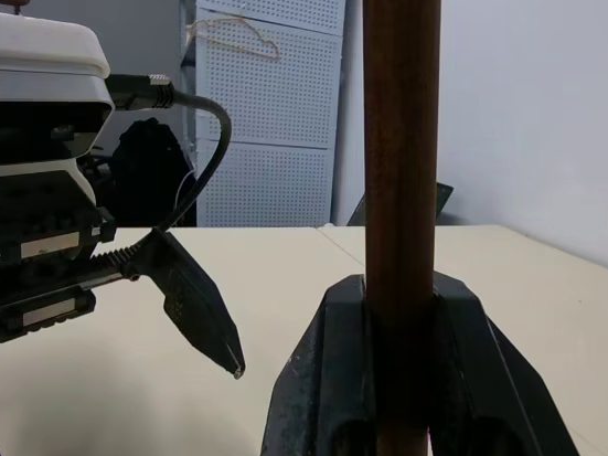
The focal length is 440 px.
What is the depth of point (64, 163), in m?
0.146
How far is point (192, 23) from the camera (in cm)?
111.6
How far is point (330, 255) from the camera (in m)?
0.596
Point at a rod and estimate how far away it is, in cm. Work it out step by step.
Position in the image: (401, 10)
Endpoints: (366, 247), (433, 247)
Apparent span = 433 - 366 = 67 px
Physical span ≈ 1.1 cm
Depth = focal length * physical span / apparent span = 440 * 1.1 / 67 = 7.2 cm
